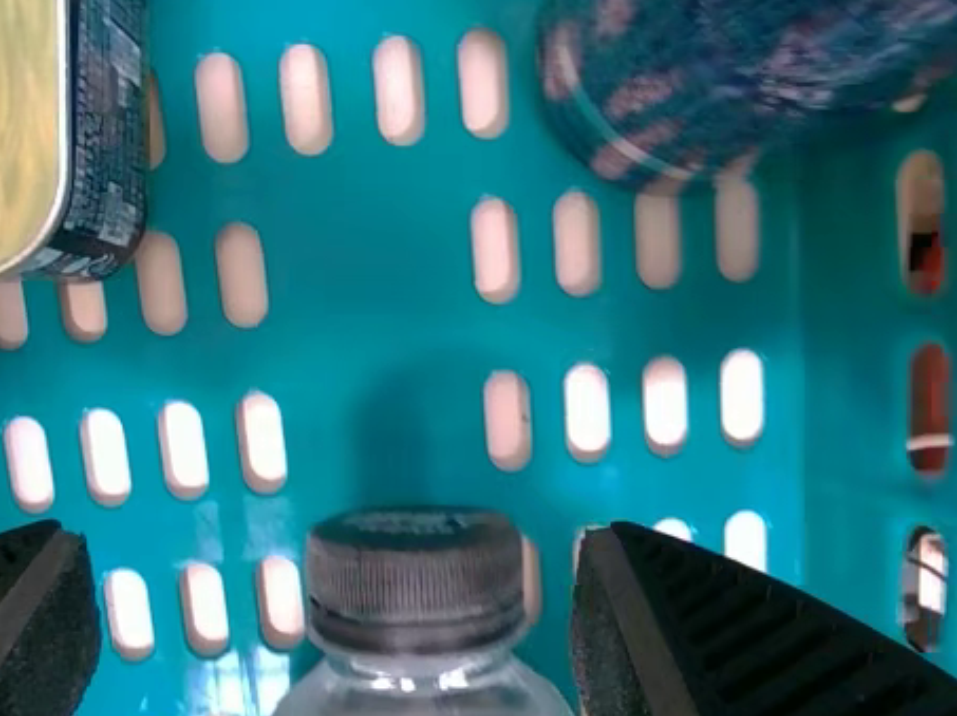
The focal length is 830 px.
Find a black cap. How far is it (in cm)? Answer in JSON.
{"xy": [402, 579], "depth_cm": 13.4}
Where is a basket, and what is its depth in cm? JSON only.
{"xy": [355, 315], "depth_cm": 18.1}
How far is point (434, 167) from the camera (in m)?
0.18
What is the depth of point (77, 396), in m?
0.18
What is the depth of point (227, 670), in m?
0.20
